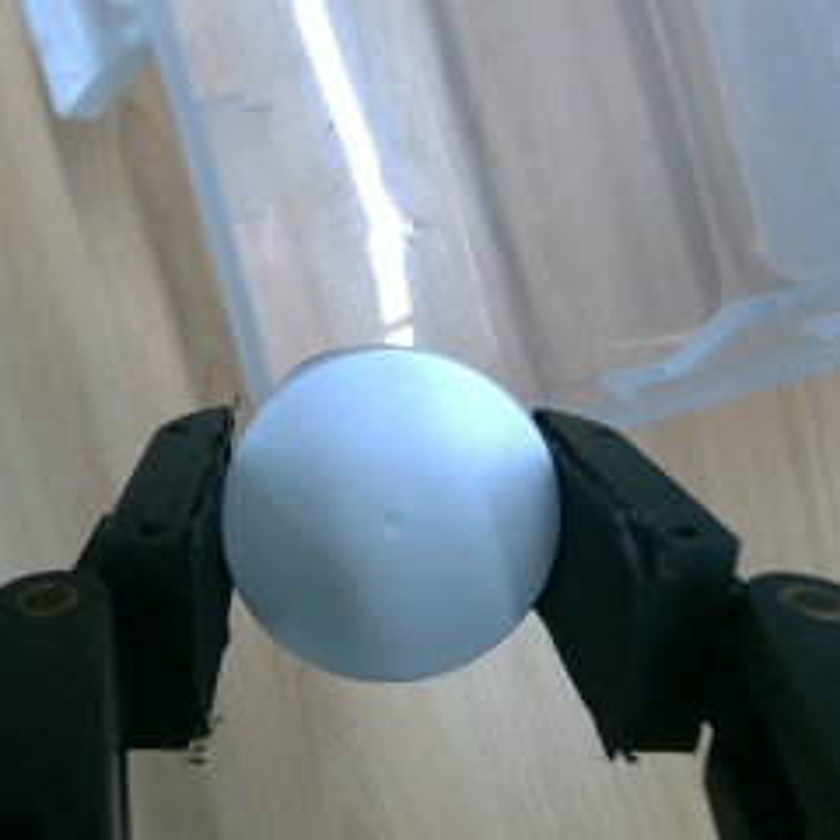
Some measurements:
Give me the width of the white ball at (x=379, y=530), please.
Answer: roughly 3.9 centimetres
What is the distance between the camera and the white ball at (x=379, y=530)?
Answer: About 8.6 centimetres.
